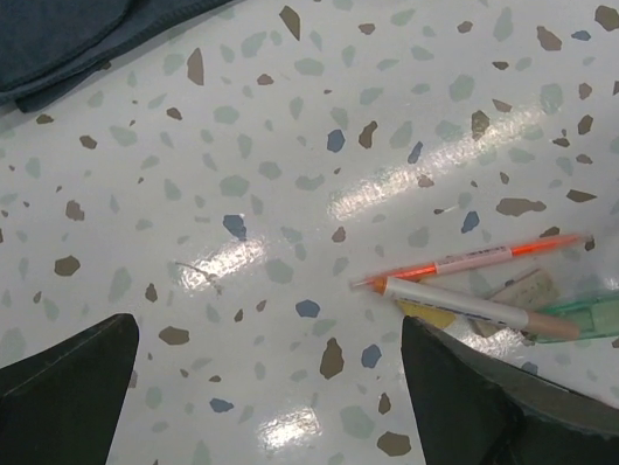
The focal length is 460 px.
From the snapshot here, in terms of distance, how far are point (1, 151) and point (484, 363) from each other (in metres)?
0.354

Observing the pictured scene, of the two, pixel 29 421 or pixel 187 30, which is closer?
pixel 29 421

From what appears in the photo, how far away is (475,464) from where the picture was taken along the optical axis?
9.0 centimetres

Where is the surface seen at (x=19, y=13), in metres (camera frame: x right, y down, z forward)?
(-0.207, -0.156, 0.319)

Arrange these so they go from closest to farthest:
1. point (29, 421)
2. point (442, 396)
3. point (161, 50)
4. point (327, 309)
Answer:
point (29, 421) → point (442, 396) → point (327, 309) → point (161, 50)

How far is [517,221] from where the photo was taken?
0.301 meters

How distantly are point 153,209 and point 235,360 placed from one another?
118mm

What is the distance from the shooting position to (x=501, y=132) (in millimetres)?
308

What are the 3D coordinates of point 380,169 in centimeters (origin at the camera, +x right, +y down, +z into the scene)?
(4.7, -4.2, 30.9)

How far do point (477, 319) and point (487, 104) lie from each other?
0.142m

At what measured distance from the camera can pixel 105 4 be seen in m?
0.314

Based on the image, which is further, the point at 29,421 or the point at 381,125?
the point at 381,125

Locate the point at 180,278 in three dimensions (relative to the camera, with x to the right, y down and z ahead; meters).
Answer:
(-0.088, 0.032, 0.307)

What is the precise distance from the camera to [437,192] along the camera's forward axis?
1.002 feet

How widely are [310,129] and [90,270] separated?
0.594 ft

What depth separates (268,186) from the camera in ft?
1.020

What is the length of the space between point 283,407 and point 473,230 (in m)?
0.170

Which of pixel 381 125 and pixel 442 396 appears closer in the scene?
pixel 442 396

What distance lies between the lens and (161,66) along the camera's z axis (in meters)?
0.323

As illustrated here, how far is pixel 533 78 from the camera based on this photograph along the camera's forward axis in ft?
1.018

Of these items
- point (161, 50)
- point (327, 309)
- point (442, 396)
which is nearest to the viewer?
point (442, 396)

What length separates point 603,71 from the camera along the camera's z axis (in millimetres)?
309

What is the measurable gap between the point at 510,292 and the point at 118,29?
315mm
